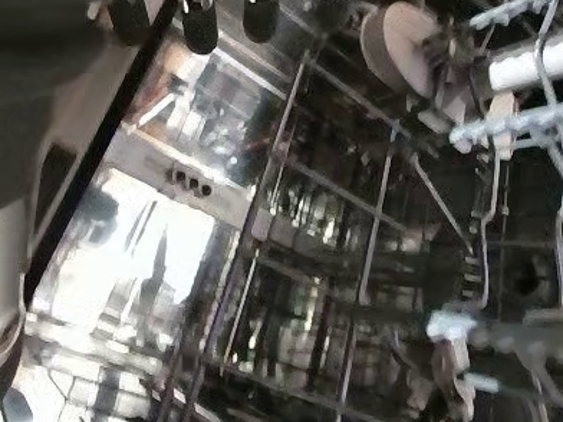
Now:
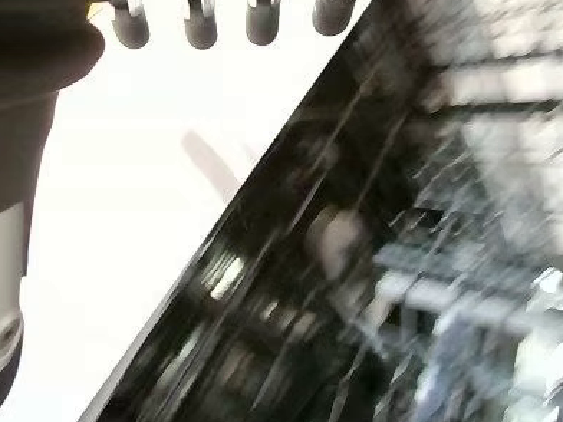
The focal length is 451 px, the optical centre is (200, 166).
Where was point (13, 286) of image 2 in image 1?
on the gripper
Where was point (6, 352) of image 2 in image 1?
on the gripper
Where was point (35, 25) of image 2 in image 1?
on the gripper
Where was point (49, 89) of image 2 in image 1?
on the gripper
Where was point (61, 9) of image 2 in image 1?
on the gripper
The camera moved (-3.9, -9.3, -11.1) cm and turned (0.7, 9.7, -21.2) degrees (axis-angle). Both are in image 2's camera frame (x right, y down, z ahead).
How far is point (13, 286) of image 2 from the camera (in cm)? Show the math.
Same point in image 1: it moves with the camera, so can't triangulate
Depth ≈ 7.4 cm
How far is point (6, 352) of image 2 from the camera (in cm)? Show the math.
Same point in image 1: it moves with the camera, so can't triangulate
Depth ≈ 8.0 cm
